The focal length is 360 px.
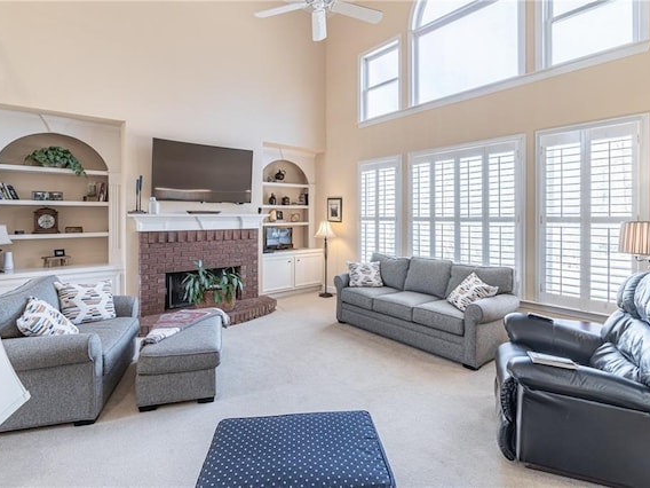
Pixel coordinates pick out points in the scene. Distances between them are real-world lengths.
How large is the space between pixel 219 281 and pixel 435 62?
4618 mm

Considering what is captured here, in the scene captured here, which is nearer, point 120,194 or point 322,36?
point 322,36

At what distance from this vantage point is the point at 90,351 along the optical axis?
2.55 m

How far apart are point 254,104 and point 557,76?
14.8 ft

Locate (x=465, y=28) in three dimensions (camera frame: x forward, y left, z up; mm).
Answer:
(5083, -1984, 3049)

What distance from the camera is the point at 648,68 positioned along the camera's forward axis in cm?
348

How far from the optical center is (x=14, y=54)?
170 inches

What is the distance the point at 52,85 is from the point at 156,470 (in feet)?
15.4

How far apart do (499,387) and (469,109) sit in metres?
3.86

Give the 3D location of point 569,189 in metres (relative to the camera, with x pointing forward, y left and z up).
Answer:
(4.01, -2.74, 0.61)

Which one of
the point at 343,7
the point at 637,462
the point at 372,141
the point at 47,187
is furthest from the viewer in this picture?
the point at 372,141

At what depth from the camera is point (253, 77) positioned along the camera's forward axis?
629cm

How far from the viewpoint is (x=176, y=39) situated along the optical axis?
5454mm

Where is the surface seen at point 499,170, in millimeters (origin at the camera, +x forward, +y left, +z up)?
(4613, -2245, 949)

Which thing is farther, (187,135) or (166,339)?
(187,135)

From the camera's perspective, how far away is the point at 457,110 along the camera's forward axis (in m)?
5.05

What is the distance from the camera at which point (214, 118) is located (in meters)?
5.90

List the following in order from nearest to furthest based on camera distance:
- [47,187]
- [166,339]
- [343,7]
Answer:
[166,339]
[343,7]
[47,187]

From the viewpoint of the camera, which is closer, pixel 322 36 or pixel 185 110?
pixel 322 36

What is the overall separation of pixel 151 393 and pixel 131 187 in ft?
11.0

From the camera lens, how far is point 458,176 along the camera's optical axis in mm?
5046

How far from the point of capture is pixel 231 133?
609 cm

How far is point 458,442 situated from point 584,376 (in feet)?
2.98
